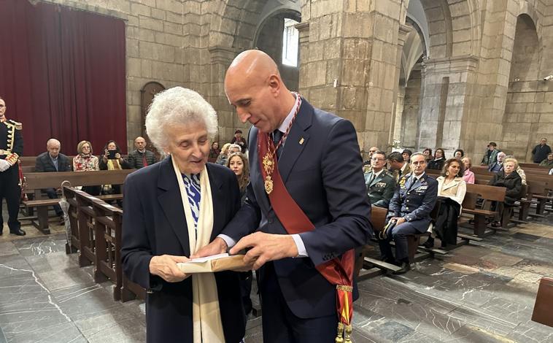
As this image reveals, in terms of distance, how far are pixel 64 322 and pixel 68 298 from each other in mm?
410

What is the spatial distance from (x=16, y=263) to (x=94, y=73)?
232 inches

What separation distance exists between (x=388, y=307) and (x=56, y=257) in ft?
11.7

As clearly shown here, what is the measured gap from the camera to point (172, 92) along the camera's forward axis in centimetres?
111

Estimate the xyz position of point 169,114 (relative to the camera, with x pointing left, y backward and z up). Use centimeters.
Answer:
(34, -108, 18)

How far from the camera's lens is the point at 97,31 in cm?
801

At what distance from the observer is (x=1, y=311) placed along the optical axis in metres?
2.66

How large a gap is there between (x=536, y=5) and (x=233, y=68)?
13876 mm

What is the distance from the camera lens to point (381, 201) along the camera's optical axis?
430 cm

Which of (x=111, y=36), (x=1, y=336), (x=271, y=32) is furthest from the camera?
(x=271, y=32)

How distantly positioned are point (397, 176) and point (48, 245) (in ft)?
15.5

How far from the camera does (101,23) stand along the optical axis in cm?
799

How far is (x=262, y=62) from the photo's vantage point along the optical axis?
987 mm

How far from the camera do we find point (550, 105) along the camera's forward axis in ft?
37.0

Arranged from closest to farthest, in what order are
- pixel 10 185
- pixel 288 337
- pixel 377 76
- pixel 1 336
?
pixel 288 337
pixel 1 336
pixel 10 185
pixel 377 76

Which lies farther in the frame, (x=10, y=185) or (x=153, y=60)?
(x=153, y=60)

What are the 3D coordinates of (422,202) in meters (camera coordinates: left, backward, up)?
(-1.70, -3.92, -0.36)

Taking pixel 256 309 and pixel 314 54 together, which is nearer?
pixel 256 309

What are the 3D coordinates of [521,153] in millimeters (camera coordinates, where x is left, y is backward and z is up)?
(-8638, -11898, 629)

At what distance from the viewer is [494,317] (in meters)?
2.81

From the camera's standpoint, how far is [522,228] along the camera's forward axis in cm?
587

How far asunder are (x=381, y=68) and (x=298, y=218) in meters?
5.71
